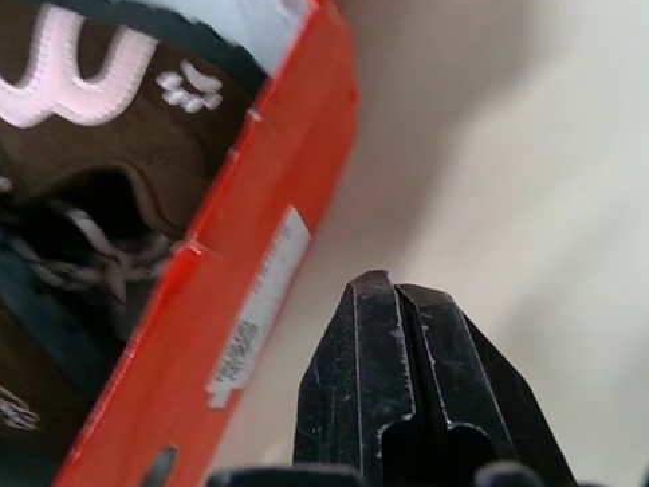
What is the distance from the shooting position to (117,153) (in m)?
0.16

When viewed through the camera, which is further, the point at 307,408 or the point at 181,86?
the point at 181,86

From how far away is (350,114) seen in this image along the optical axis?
0.533ft

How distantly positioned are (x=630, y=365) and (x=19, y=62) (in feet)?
0.64

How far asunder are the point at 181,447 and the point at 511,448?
0.10 m

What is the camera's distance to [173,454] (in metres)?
0.13

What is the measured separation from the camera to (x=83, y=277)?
0.575 ft

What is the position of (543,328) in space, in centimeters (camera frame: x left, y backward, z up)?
(-6.4, -15.0, -2.4)

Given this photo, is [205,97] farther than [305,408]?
Yes

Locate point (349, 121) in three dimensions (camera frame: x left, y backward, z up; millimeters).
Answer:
(-8, -164, 37)

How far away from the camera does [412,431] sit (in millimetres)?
60

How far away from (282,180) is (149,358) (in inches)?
2.02

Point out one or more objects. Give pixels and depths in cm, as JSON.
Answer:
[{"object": "red side wall", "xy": [240, 340], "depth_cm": 14.6}]

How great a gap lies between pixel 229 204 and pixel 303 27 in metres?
0.04

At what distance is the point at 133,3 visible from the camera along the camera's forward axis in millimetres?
164

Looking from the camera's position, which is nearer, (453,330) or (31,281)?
(453,330)

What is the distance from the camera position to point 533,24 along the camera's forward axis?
7.25 inches

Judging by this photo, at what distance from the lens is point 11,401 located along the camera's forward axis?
0.14 metres
